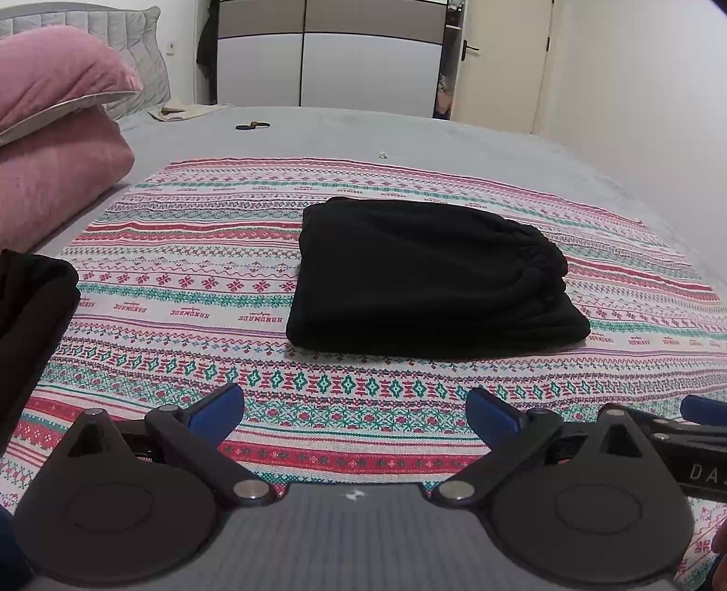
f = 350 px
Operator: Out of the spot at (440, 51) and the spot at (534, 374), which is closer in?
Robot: The spot at (534, 374)
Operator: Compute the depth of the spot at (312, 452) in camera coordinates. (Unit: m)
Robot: 0.19 metres
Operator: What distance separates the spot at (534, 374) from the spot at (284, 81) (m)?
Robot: 2.12 metres
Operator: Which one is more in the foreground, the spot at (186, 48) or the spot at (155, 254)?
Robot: The spot at (155, 254)
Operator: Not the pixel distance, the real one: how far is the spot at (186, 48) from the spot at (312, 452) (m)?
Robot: 2.24 metres
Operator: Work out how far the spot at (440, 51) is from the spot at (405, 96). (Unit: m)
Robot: 0.38 metres
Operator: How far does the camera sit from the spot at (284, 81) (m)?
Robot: 1.76 metres
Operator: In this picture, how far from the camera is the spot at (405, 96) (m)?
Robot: 1.82 metres
